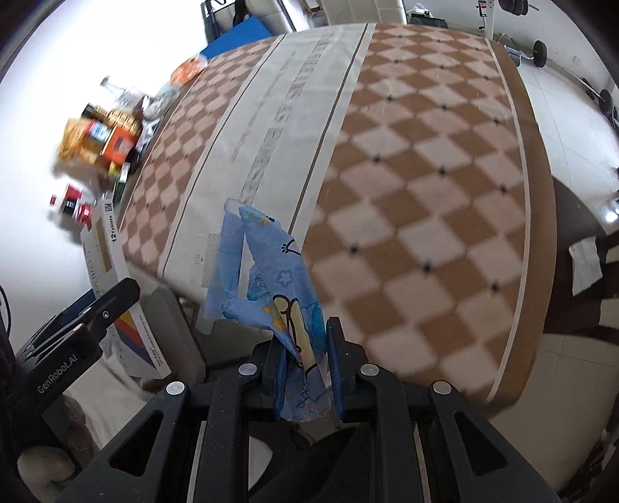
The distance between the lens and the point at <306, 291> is 10.0cm.
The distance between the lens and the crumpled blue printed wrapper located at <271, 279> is 9.8cm.
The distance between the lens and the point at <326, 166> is 29.1cm.
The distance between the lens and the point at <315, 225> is 28.5cm.
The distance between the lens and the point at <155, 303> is 78.4cm.
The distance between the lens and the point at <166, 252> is 38.3cm.
